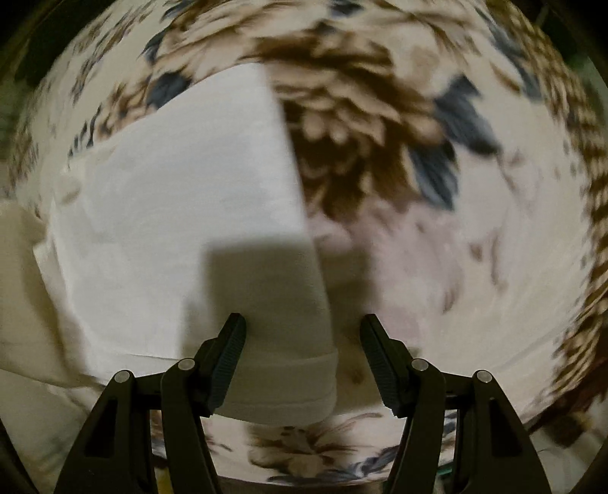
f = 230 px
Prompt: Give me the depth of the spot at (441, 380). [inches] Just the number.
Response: 2.4

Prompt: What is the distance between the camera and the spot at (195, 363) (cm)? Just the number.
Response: 7.7

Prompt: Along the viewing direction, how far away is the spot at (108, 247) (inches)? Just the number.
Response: 6.5

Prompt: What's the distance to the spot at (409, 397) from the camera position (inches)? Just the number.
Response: 2.4

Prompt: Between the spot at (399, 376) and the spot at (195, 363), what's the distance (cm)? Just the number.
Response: 7.7

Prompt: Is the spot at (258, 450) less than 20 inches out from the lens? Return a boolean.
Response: true

